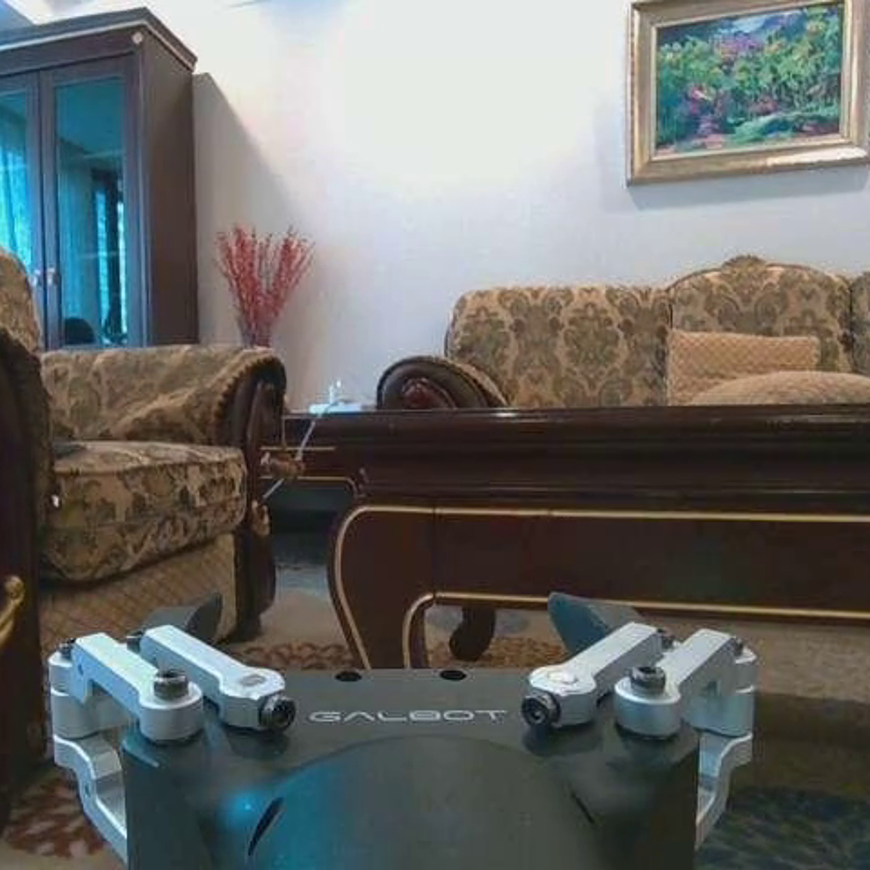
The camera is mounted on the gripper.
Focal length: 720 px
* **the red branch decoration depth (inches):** 114
